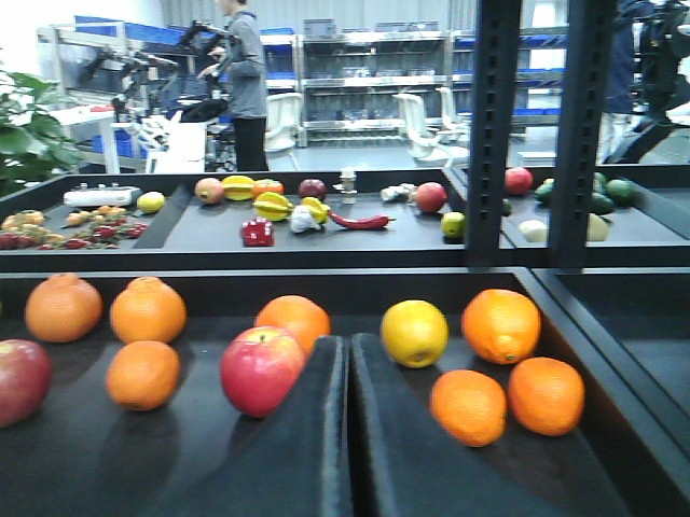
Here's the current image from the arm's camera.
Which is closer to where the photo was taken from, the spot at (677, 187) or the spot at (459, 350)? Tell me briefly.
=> The spot at (459, 350) sits closer.
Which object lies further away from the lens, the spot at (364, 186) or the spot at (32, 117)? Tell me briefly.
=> That's the spot at (32, 117).
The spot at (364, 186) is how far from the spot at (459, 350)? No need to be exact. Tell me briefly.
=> 41 in
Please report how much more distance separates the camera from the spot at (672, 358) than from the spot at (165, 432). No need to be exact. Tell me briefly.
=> Roughly 5 in.
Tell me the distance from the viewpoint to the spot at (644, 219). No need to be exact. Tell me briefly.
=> 46 in, roughly.
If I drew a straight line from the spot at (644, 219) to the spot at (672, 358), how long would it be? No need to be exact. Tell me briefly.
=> Straight line: 23 in.
